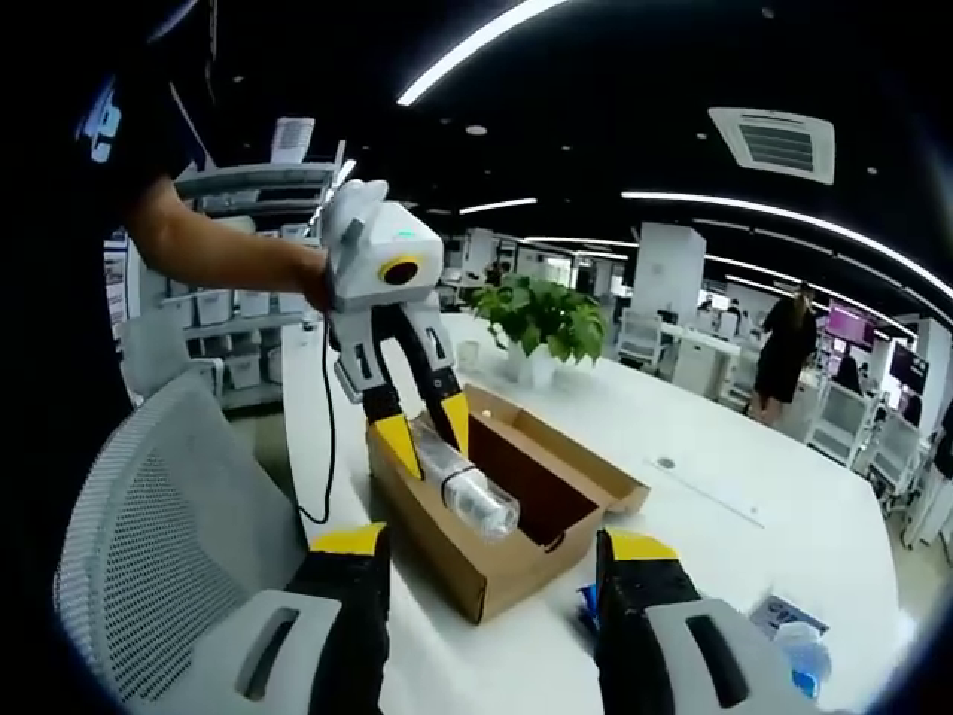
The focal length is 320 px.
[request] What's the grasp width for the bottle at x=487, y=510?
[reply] approximately 30 mm
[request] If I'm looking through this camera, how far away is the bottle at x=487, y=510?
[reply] approximately 164 mm
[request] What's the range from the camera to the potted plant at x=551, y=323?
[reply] approximately 778 mm
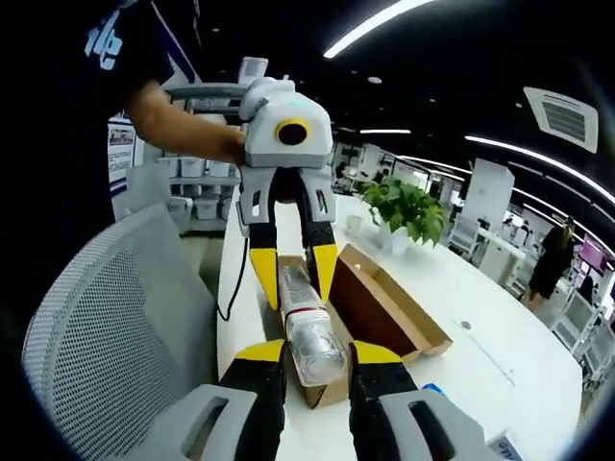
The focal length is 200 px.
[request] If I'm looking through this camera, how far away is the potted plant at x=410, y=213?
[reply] approximately 686 mm
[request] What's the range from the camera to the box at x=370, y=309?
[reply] approximately 354 mm
